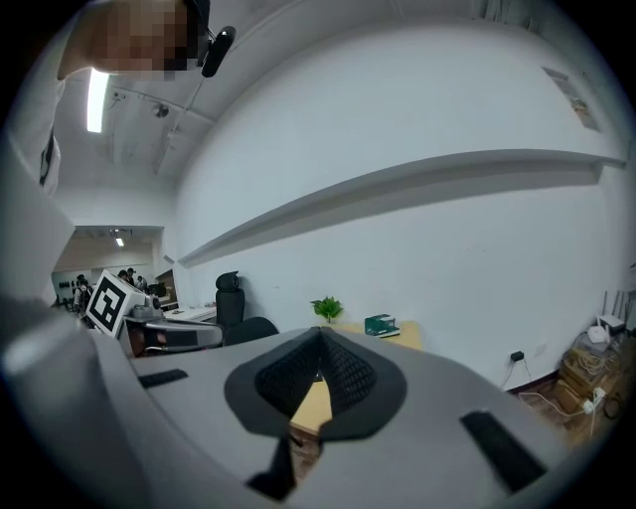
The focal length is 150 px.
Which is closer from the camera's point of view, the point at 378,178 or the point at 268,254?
the point at 378,178

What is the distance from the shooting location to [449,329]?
23.44 inches

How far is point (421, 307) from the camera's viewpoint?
0.671 m

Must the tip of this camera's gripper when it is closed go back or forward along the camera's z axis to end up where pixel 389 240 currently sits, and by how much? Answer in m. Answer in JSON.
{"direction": "forward", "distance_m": 0.635}

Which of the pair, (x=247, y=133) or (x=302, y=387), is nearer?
(x=302, y=387)

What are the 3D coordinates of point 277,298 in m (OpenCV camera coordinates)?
(-0.327, 0.349, 1.116)

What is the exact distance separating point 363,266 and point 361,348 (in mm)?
769

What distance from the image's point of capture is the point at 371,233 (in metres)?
0.784

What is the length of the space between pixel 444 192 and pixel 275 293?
1267 mm

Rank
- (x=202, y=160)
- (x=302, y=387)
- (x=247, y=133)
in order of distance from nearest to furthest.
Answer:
(x=302, y=387)
(x=247, y=133)
(x=202, y=160)

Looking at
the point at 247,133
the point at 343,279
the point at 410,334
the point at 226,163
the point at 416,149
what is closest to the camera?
the point at 416,149

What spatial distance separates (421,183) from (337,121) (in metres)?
0.566

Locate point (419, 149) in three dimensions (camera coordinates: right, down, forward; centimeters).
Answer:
(43.3, -45.2, 50.2)

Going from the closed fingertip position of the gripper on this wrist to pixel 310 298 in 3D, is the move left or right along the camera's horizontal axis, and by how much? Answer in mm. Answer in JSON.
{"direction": "left", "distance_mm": 56}

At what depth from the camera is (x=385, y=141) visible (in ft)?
1.868

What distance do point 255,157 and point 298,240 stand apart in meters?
0.716

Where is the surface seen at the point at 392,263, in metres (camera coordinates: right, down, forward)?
(0.376, 0.053, 0.739)

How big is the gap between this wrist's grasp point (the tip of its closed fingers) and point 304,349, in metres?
0.023

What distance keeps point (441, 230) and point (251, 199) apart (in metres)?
1.172

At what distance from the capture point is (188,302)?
2.224 m

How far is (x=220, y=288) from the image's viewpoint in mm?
1257

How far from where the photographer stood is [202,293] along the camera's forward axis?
6.081 feet

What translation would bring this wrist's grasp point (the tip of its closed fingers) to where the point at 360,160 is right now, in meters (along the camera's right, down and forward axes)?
(0.197, -0.493, 0.523)

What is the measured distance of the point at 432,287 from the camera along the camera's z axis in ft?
2.117

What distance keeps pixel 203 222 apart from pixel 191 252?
0.555 m

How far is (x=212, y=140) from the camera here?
1.392m
